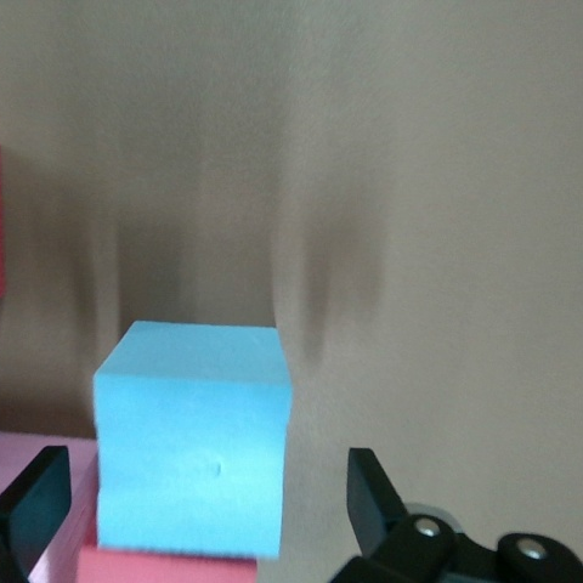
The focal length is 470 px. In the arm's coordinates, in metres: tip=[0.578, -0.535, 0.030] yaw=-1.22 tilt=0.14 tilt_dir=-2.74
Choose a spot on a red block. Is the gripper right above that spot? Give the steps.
Red block: at (101, 565)
Where the gripper would land: (208, 474)
Error right in the image ≈ -0.037 m
Error up in the image ≈ -0.026 m
Image right, in the arm's axes = (cos(yaw), sin(yaw)) = (cos(-1.22), sin(-1.22)) = (0.344, -0.939)
Image up, in the arm's axes = (-sin(yaw), cos(yaw)) = (0.939, 0.344)
Move = error right · image right + error up · image up = -0.037 · (0.344, -0.939) + (-0.026) · (0.939, 0.344) = (-0.037, 0.026) m
Target = tip + move = (0.578, -0.535) + (-0.037, 0.026) = (0.541, -0.509) m
Length of the move = √((-0.037)² + 0.026²) = 0.045 m
Lined up (within 0.02 m)? 0.045 ≥ 0.02, so no
